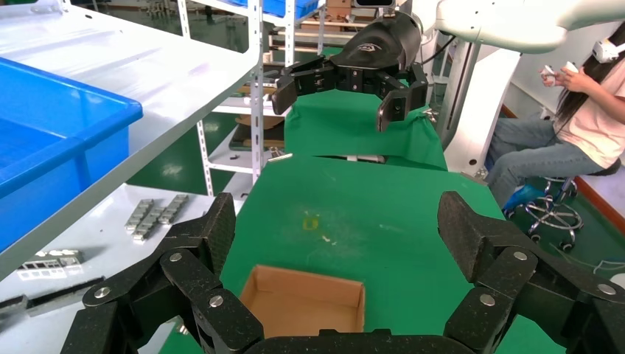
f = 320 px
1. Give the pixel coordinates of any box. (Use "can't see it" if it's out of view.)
x=306, y=303
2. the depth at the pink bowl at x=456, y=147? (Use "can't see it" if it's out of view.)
can't see it
